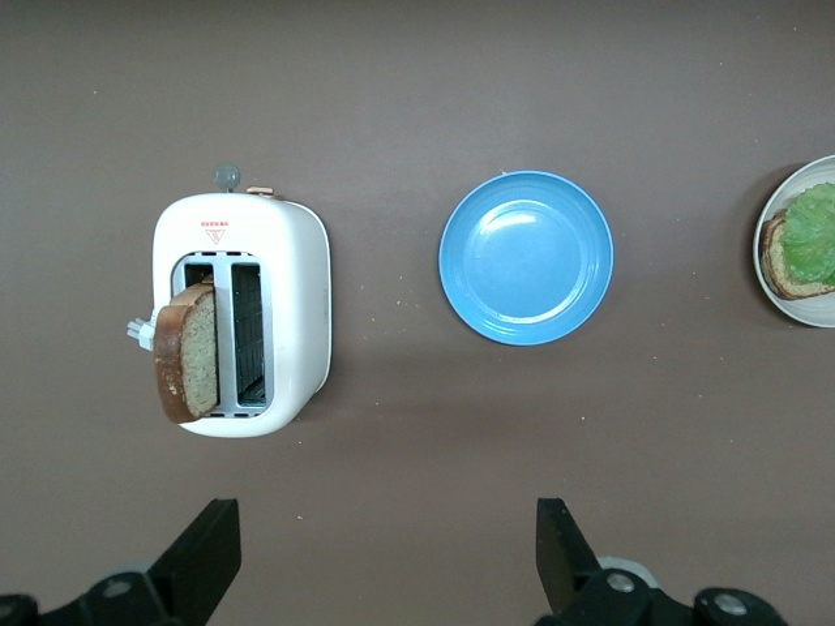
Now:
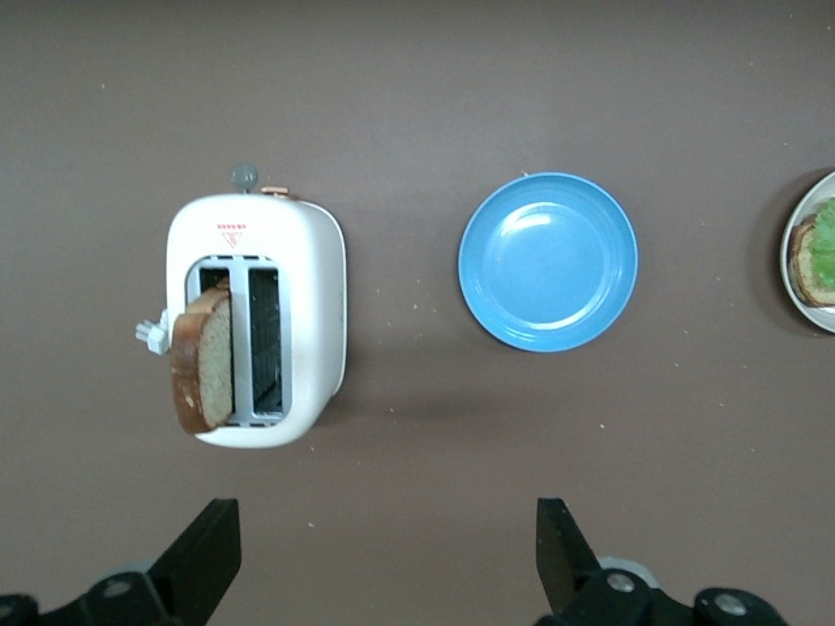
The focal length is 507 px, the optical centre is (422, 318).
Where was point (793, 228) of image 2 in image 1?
[765, 223]
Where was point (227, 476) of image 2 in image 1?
[218, 470]
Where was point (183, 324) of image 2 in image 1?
[166, 315]
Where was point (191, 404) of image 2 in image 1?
[174, 393]
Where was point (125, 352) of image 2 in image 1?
[118, 350]
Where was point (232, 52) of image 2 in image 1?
[219, 58]
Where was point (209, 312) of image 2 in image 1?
[192, 305]
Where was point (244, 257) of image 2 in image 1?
[227, 253]
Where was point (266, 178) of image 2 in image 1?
[253, 178]
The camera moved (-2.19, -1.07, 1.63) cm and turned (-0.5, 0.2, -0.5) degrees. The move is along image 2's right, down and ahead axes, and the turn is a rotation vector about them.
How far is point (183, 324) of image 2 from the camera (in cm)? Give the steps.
In image 1: (166, 315)
Lens distortion: small
With the camera's turn undone = (166, 315) rotated by (0.5, -0.2, 0.5) degrees = (164, 308)
Shift in x = 164 - 183 = -19 px
Pixels from centre = 164 - 422 = -258 px
Depth = (focal length * move right - pixels from centre * move ahead) / shift = (507 * (-2.19) - (-258) * 1.63) / (-19) = (-1110.33 - (-420.54)) / (-19) = -689.79 / (-19) = 36.3 cm
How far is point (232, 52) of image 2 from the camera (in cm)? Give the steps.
In image 1: (219, 58)
Lens distortion: small
With the camera's turn undone = (219, 58) rotated by (0.5, -0.2, 0.5) degrees = (218, 50)
Shift in x = 218 - 232 = -14 px
Pixels from centre = 218 - 422 = -204 px
Depth = (focal length * move right - pixels from centre * move ahead) / shift = (507 * (-2.19) - (-204) * 1.63) / (-14) = (-1110.33 - (-332.52)) / (-14) = -777.81 / (-14) = 55.6 cm
